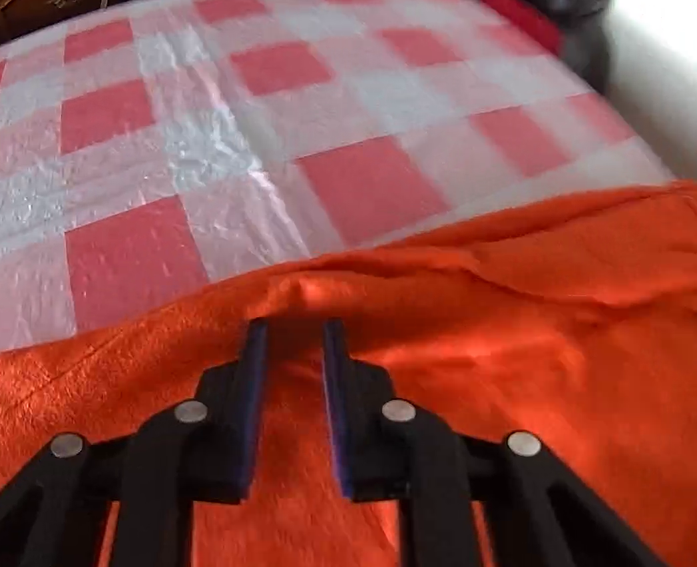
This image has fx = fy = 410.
Depth ordering question: the point at (247, 78) in front of the point at (489, 236) relative to the camera? Return a boolean. false
In this image, which is closer: the point at (318, 104) or the point at (425, 246)? the point at (425, 246)
I need to know if the point at (423, 126) is closer than 13 cm to the camera. Return a boolean. false
